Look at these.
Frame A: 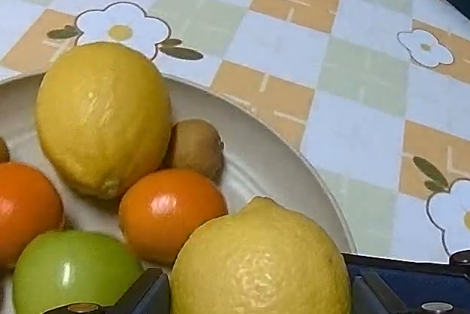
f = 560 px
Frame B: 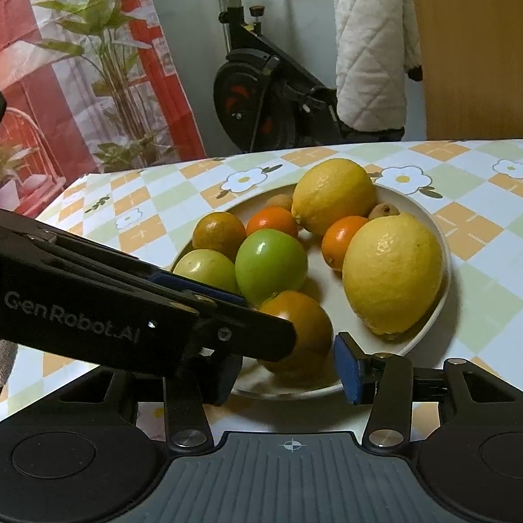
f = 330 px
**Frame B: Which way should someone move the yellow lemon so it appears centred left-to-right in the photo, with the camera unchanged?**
Left

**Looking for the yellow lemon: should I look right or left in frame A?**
Left

